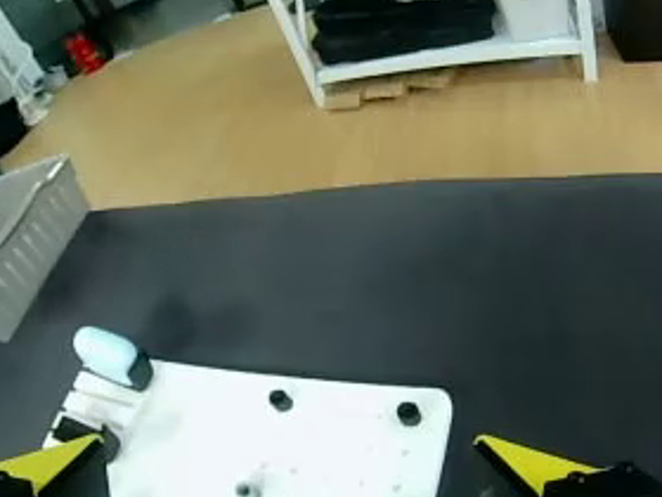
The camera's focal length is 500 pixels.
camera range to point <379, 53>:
191.7cm.
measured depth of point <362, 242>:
38.1cm.
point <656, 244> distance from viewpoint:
28.5cm.
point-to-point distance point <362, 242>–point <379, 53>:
173.5cm.
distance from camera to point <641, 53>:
161.5cm.
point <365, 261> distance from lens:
36.6cm.
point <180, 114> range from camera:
261.3cm.
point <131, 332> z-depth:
40.0cm.
